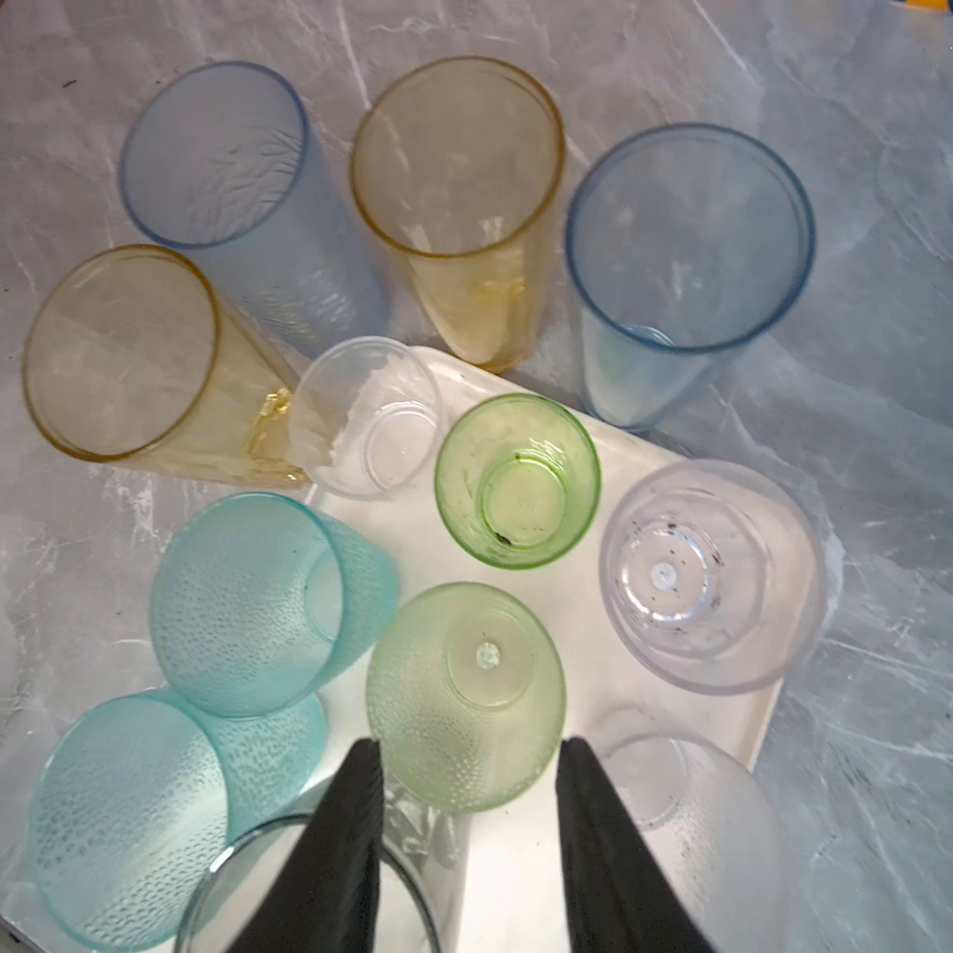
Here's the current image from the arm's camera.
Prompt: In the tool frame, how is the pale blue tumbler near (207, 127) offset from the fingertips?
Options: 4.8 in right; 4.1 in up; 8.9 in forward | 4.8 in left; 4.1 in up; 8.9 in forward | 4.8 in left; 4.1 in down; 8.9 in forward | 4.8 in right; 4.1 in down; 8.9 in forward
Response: 4.8 in left; 4.1 in up; 8.9 in forward

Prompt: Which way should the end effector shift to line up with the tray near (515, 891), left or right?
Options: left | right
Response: right

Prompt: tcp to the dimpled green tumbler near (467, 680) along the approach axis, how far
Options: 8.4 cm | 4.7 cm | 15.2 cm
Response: 8.4 cm

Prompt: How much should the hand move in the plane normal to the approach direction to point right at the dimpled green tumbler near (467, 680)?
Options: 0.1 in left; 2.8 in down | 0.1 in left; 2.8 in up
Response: 0.1 in left; 2.8 in down

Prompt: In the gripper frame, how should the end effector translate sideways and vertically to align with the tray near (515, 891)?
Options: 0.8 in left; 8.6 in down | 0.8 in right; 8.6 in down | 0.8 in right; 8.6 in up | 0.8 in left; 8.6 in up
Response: 0.8 in right; 8.6 in down

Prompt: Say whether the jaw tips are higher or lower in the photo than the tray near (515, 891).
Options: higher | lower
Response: higher

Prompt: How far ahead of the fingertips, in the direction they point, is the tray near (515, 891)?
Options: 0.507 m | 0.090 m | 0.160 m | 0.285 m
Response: 0.090 m

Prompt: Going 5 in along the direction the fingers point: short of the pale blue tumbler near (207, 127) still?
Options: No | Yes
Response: Yes

